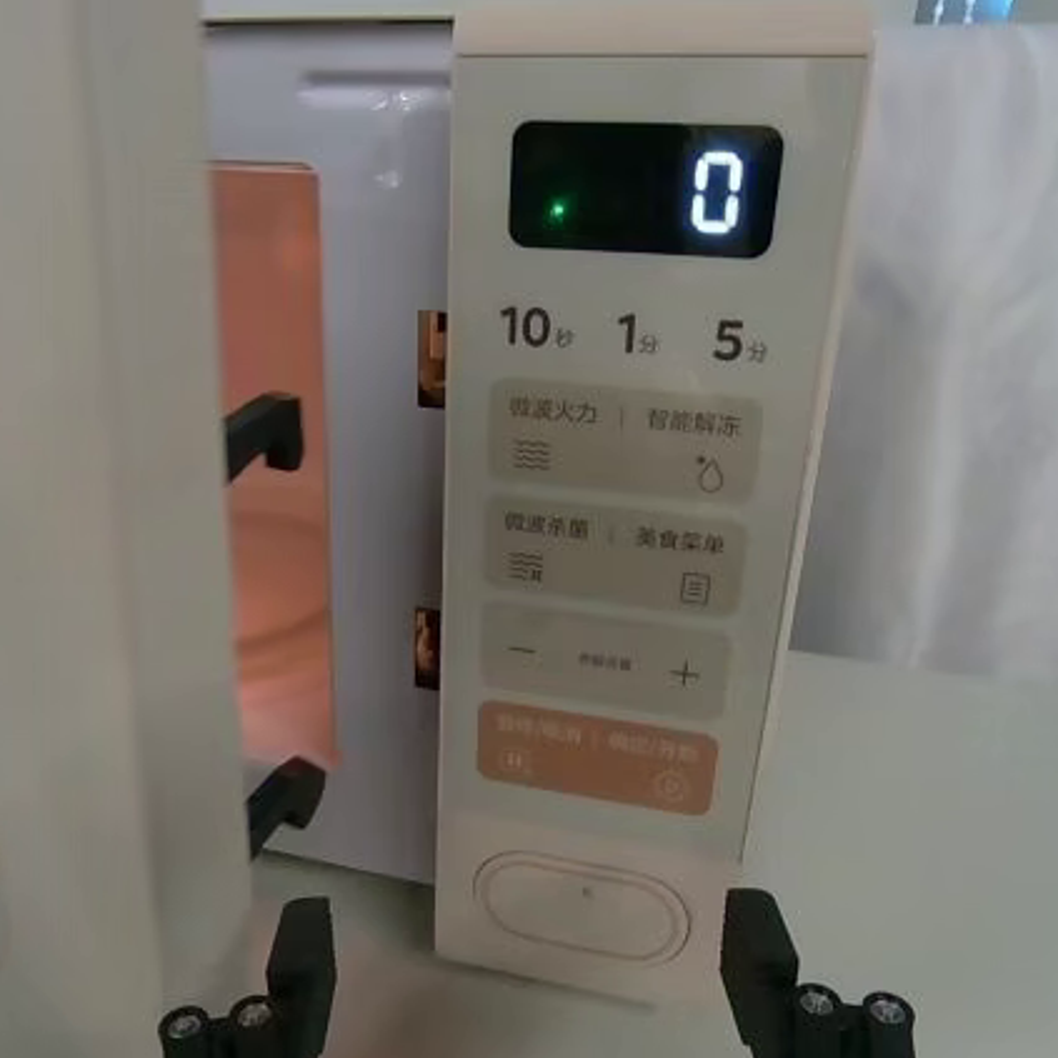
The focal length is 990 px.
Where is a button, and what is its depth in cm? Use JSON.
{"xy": [584, 909], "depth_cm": 26.1}
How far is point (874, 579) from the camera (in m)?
0.567
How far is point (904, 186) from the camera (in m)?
0.498
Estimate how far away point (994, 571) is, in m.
0.549
